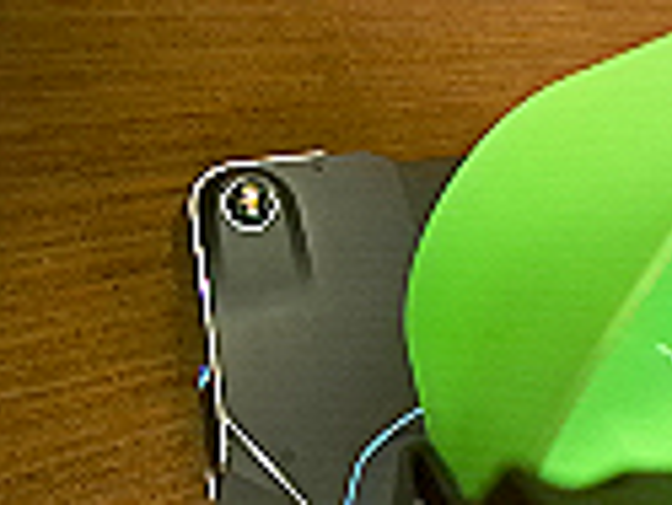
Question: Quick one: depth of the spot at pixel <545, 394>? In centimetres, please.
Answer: Looks like 9.0 centimetres.

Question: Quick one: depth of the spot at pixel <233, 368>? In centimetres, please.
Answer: Looks like 42.3 centimetres.

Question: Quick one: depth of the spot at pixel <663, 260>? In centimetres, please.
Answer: Looks like 7.8 centimetres.

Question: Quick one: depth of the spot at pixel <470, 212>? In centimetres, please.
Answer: Looks like 12.1 centimetres.

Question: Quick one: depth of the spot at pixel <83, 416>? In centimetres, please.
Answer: Looks like 69.9 centimetres.

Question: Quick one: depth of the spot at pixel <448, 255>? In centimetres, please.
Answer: Looks like 12.3 centimetres.

